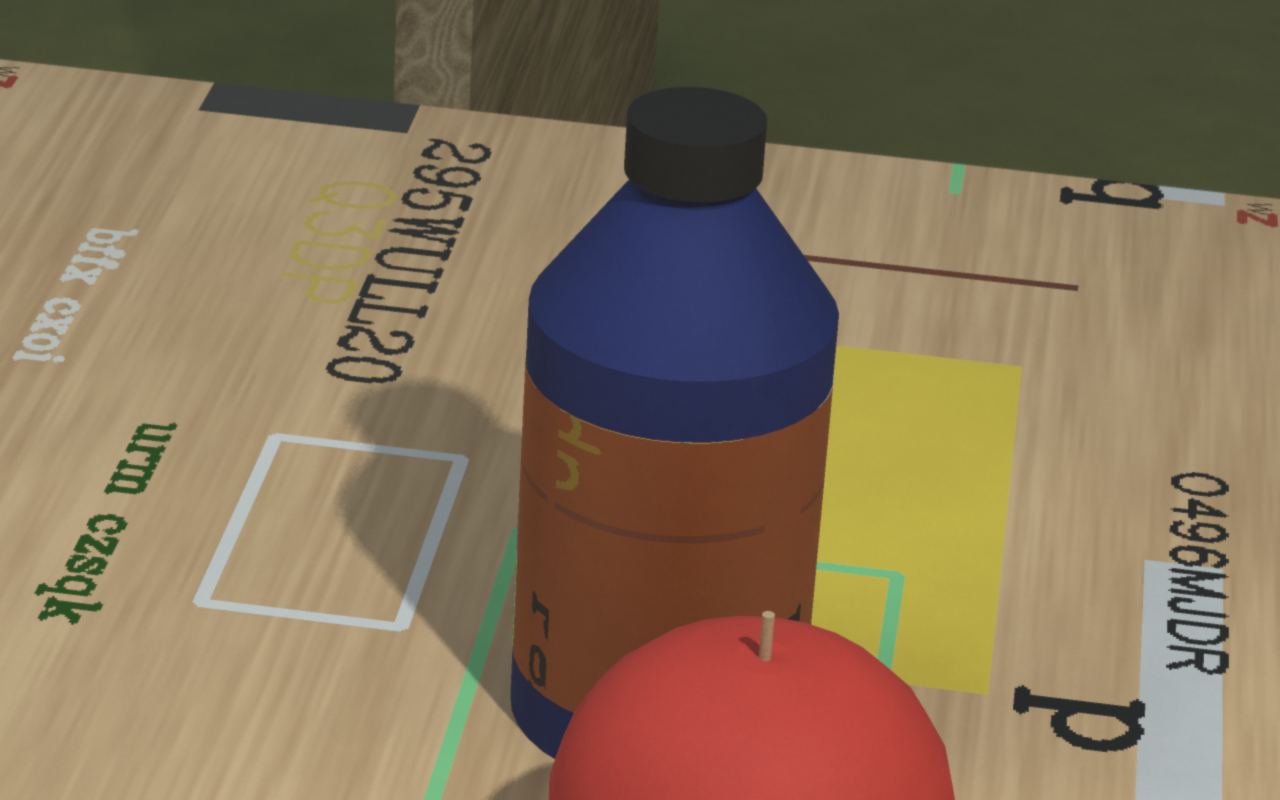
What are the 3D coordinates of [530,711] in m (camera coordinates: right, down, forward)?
(-0.025, 0.071, 0.855)

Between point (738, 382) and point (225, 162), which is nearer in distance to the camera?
point (738, 382)

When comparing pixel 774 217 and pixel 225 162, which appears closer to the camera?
pixel 774 217

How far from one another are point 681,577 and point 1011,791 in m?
0.096

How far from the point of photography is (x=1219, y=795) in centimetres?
85.5

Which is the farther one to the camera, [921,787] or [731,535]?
[731,535]

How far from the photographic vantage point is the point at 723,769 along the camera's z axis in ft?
2.403

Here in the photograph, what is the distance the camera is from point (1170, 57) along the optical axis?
2.744 meters

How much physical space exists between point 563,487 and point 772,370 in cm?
5.5

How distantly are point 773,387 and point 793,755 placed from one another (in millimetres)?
99

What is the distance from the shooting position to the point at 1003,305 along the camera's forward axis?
1.060m

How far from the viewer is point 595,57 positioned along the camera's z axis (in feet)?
7.332

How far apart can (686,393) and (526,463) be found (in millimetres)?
53

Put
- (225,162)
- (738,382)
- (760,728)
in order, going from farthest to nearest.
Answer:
(225,162) > (738,382) > (760,728)

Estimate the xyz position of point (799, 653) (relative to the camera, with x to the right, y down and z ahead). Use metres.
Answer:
(0.032, 0.051, 0.755)

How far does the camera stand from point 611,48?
2314 mm

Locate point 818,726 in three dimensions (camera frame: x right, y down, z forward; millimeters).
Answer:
(35, 64, 739)

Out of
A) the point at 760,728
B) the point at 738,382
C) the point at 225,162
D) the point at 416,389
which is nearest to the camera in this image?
the point at 760,728

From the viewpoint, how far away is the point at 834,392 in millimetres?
1010

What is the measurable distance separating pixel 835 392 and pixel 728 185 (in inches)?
8.75

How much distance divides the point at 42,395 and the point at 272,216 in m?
0.122

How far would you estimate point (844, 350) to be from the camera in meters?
1.031

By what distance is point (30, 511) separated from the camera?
93.4 cm
